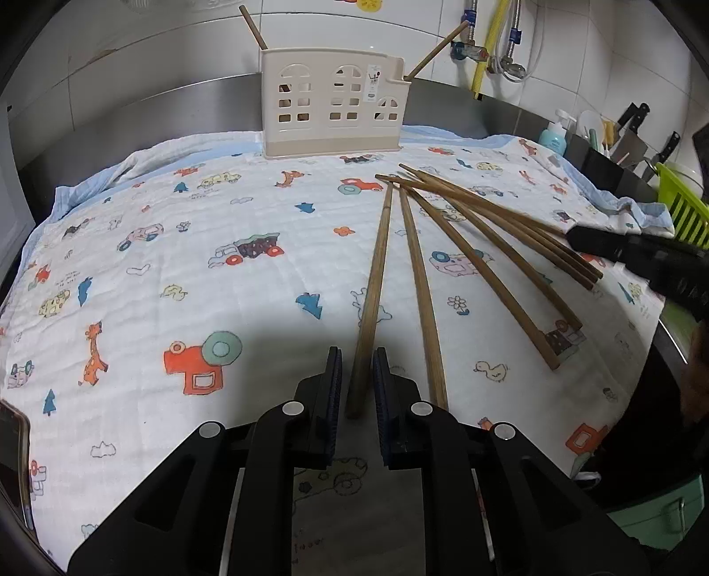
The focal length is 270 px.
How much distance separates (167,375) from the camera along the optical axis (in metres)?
0.109

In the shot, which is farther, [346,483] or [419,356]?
[419,356]

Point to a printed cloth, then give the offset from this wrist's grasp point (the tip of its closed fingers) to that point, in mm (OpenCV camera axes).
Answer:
(177, 247), offset (-139, -65, 45)

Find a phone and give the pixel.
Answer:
(13, 461)

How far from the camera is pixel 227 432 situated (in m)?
0.068

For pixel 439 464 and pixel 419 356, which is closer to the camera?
pixel 439 464

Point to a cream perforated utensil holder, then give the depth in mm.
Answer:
[333,110], 281 mm

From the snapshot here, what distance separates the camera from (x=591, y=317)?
164 millimetres

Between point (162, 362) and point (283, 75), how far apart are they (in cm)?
30.1

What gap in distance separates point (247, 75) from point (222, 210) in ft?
0.818

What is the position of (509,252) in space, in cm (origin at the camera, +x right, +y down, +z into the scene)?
(12.7, -2.9, 20.3)

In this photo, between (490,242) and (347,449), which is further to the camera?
(490,242)

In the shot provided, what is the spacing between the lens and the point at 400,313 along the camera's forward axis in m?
0.154

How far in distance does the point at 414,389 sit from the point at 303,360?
0.196ft

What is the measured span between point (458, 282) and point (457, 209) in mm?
105

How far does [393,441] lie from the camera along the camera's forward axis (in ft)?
0.228

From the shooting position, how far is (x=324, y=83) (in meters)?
0.251

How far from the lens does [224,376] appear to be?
0.115 m

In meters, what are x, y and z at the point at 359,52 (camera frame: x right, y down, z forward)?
(0.002, -0.271, 0.230)

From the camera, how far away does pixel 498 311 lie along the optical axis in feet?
0.530

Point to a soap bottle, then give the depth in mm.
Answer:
(553, 134), 425 mm
